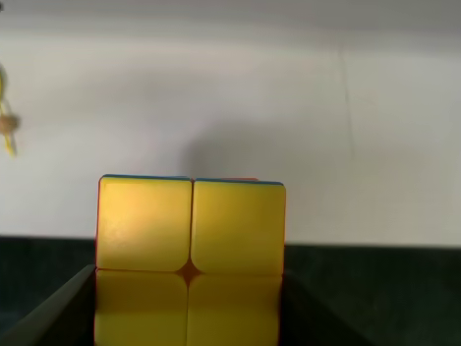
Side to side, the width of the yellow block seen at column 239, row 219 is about 24 mm.
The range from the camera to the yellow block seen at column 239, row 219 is 85 mm.
